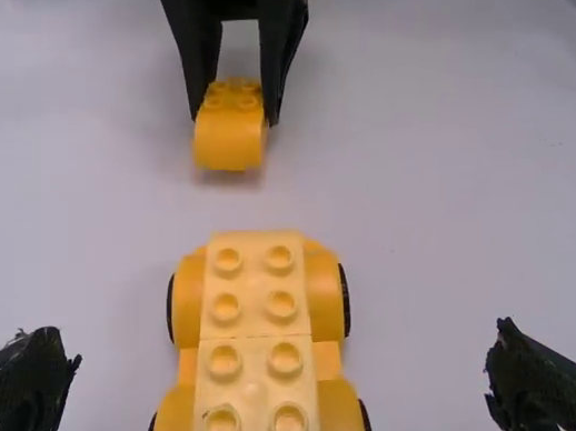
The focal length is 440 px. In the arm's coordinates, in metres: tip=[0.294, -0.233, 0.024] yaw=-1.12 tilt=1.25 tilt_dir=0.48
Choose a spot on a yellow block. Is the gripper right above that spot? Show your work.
Yellow block: pixel (230, 124)
Going straight down, the gripper lands at: (284, 395)
Gap right in the picture ≈ -0.023 m
Gap up in the picture ≈ 0.127 m
Picture right, in the arm's axes = (cos(yaw), sin(yaw)) = (cos(-1.12), sin(-1.12)) = (0.436, -0.900)
Picture up, in the arm's axes = (-sin(yaw), cos(yaw)) = (0.900, 0.436)
Move = gap right × picture right + gap up × picture up = -0.023 × (0.436, -0.900) + 0.127 × (0.900, 0.436) = (0.104, 0.076) m
New position = tip + move = (0.294, -0.233) + (0.104, 0.076) = (0.398, -0.157) m
Distance to move = √(0.104² + 0.076²) = 0.129 m
Lined up (within 0.02 m)? 0.129 ≥ 0.02, so no
